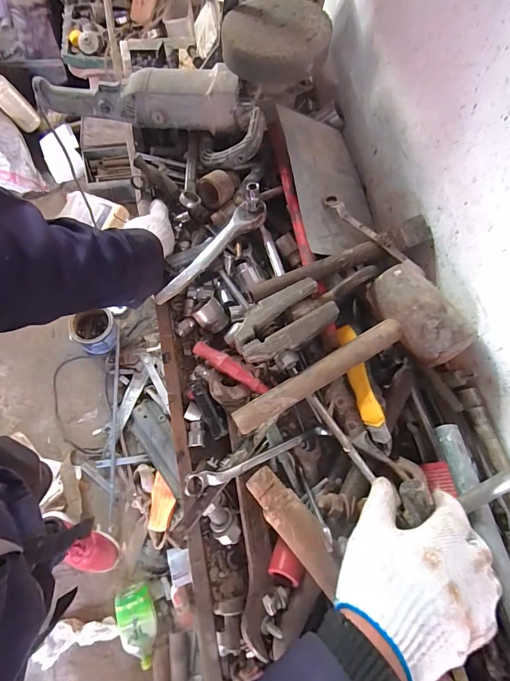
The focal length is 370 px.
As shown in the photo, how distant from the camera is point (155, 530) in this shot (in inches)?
48.69

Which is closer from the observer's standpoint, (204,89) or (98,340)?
(204,89)

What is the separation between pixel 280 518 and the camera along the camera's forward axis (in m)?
0.406

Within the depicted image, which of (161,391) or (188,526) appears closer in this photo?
(188,526)

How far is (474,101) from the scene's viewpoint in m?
0.385

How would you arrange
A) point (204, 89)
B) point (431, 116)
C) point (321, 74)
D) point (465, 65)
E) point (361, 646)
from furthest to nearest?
point (321, 74) > point (204, 89) > point (431, 116) > point (465, 65) > point (361, 646)

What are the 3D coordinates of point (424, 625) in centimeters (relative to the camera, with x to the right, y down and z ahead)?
(12.9, 21.7, 31.8)

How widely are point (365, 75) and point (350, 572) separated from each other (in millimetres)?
636

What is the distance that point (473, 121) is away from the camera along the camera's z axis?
39.2cm

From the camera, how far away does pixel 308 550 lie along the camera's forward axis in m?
0.395

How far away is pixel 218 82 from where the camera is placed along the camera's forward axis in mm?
517

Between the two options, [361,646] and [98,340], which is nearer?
[361,646]

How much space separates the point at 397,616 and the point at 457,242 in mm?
376

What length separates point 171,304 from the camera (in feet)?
1.739

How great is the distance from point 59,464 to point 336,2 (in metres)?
1.454

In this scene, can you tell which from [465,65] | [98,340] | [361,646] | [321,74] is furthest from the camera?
[98,340]

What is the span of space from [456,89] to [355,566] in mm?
497

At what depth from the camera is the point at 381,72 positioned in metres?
0.501

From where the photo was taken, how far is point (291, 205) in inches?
21.27

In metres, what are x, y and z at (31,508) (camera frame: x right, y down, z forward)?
(-0.293, 0.214, 0.484)

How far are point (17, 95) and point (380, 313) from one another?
186.5 cm

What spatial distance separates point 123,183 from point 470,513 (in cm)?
167.3

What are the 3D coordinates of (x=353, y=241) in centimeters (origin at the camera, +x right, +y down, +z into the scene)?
(14.0, -14.8, 53.7)
